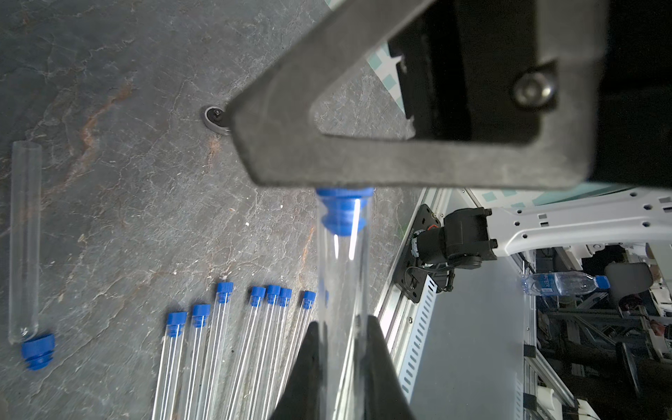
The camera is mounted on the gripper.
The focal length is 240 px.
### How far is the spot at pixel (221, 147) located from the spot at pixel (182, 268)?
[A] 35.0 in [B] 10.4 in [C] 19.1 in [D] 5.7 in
D

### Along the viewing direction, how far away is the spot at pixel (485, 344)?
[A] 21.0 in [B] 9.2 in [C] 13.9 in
A

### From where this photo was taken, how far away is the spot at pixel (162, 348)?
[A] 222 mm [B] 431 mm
A

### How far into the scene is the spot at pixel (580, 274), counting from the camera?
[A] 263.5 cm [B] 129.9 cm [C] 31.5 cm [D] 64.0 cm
D

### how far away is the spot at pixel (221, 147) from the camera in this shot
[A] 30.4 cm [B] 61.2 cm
A

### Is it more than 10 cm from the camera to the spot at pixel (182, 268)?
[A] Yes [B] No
A

